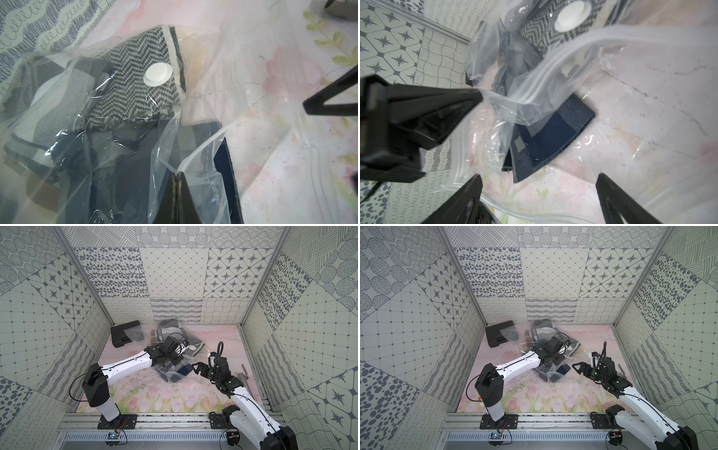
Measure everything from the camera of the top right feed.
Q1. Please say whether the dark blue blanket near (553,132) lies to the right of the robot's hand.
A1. yes

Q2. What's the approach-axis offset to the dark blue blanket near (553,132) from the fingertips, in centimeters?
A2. 13.3 centimeters

